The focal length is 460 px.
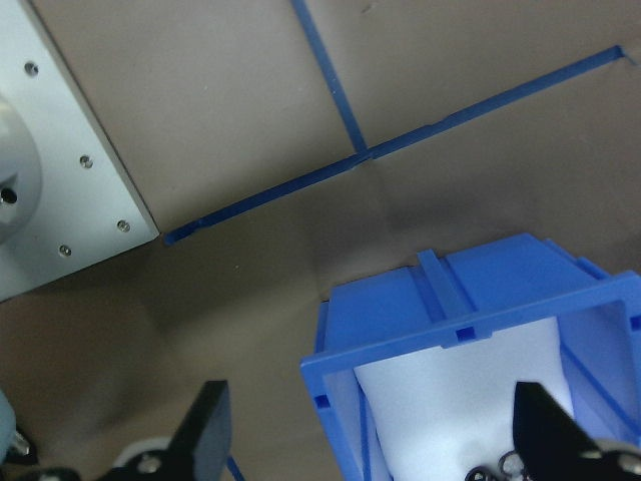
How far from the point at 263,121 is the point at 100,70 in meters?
0.14

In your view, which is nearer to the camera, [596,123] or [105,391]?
[596,123]

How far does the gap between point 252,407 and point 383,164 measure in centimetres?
26.4

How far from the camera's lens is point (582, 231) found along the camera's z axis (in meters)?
0.39

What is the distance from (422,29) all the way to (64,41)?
278 millimetres

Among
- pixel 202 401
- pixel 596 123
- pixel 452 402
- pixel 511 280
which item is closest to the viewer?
pixel 202 401

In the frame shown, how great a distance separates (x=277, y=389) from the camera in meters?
0.45

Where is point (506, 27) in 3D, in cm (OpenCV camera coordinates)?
(13.6, -16.0, 34.6)

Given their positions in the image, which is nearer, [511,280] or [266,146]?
[511,280]

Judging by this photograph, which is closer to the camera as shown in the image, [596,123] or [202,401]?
[202,401]

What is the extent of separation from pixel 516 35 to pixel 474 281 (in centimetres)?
18.7

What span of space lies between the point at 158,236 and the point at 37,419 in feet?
0.80

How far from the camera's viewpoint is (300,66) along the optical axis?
1.183 feet

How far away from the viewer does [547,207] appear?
38.3 centimetres

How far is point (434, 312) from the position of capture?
0.998 feet

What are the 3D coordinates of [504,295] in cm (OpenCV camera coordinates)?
(11.8, 3.6, 30.5)

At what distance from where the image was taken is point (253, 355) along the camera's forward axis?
1.431 feet

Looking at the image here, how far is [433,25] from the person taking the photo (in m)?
0.35

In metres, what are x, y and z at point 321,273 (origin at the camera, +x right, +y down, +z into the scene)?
(-0.003, 0.028, 0.409)

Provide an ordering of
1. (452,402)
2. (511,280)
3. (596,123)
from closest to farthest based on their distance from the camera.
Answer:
(511,280)
(596,123)
(452,402)

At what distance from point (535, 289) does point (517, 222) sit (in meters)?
0.10

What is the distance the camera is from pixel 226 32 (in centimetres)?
35.6

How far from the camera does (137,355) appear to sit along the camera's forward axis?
442 millimetres
